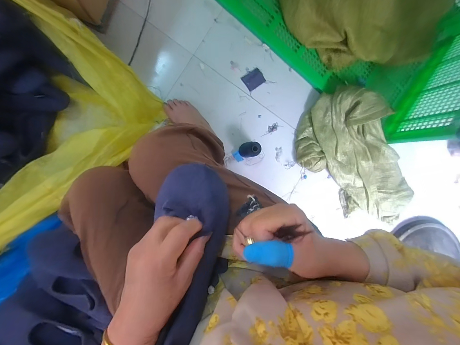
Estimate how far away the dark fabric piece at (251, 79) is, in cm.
75.7
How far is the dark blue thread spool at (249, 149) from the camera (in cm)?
72.1
